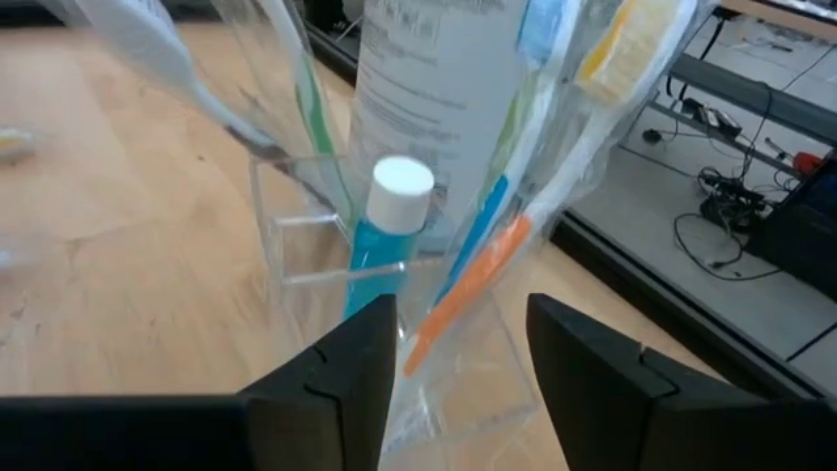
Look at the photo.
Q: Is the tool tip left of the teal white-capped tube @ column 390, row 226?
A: no
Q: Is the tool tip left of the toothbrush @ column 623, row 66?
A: yes
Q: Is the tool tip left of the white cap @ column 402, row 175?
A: no
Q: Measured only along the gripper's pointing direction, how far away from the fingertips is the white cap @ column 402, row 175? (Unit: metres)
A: 0.051 metres
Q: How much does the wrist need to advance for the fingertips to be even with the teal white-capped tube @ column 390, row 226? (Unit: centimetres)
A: 5.0 centimetres
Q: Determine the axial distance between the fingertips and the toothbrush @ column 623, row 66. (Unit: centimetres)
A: 1.8 centimetres
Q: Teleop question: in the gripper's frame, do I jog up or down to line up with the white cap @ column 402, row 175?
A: up
